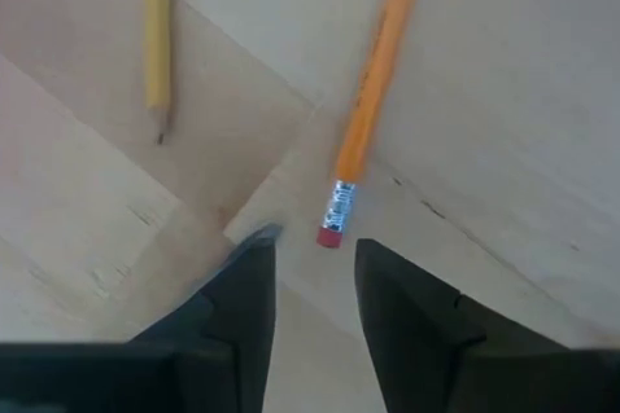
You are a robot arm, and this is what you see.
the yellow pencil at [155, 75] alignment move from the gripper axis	Left: 47 millimetres, up: 44 millimetres.
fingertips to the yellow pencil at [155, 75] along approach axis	31 millimetres.
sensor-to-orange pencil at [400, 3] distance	115 millimetres.
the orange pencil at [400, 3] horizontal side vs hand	Right.
